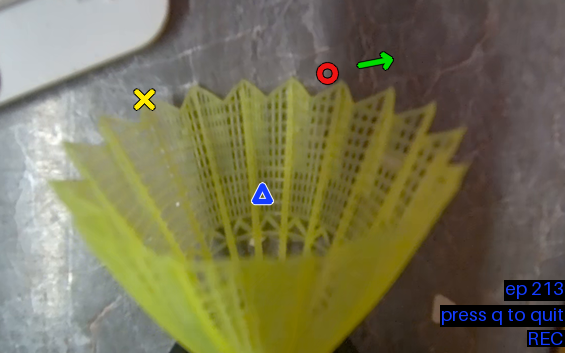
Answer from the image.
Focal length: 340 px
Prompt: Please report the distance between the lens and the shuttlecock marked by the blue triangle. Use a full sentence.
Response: The camera sees the shuttlecock marked by the blue triangle at a depth of 0.093m.

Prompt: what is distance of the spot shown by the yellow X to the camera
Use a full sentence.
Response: The camera's distance to the spot shown by the yellow X comes out to 0.084m.

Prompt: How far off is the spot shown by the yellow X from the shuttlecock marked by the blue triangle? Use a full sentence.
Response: The Euclidean distance from the shuttlecock marked by the blue triangle to the spot shown by the yellow X measures 0.038m.

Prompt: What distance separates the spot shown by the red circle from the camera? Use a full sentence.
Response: The spot shown by the red circle has a depth from the camera of 0.093m.

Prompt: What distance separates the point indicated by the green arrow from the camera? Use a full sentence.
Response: In this image, the depth of the point indicated by the green arrow is roughly 0.096m.

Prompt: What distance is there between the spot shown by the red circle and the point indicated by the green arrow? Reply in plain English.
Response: Straight-line distance, the spot shown by the red circle to the point indicated by the green arrow: 0.018m.

